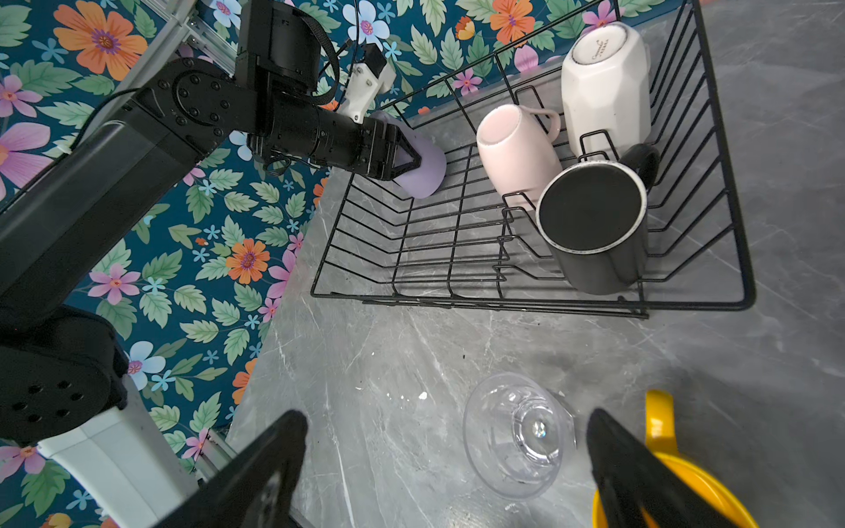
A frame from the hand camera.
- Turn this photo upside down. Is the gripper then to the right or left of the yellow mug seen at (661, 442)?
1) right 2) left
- 1
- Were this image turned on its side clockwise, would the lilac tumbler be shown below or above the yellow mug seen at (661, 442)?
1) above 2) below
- 1
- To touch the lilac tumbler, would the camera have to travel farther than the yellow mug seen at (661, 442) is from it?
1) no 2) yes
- 2
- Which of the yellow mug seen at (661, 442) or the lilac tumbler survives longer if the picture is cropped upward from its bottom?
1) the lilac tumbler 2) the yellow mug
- 1
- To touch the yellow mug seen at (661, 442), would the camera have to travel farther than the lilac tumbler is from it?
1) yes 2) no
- 2
